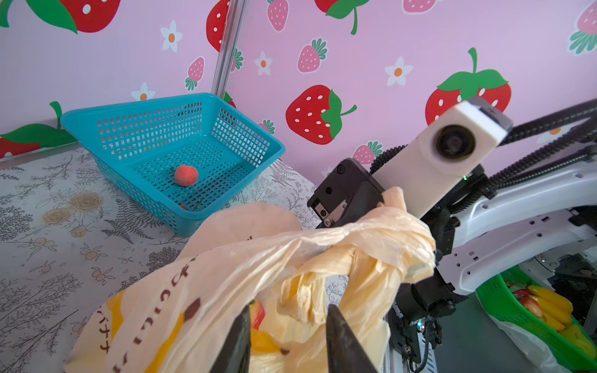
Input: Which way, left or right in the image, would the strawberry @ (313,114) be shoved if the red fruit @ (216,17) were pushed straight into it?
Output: right
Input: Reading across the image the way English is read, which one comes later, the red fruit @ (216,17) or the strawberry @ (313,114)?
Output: the strawberry
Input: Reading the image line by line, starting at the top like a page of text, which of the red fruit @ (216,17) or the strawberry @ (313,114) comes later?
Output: the strawberry
